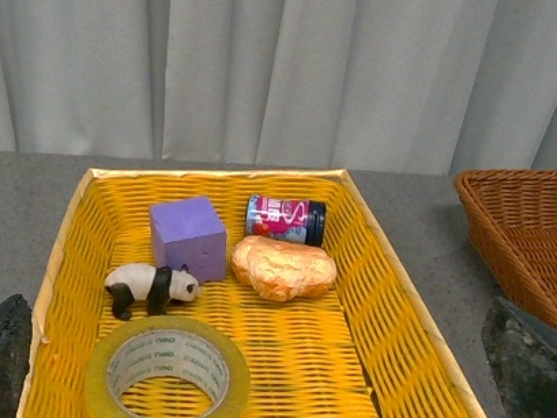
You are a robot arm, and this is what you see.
[INFO] estimated depth of the tape seen at column 166, row 387: 41.4 cm
[INFO] in-hand camera vertical offset from the gripper's centerline to the tape seen at column 166, row 387: down: 25.4 cm
[INFO] left/right shift for the tape seen at column 166, row 387: left: 3.7 cm
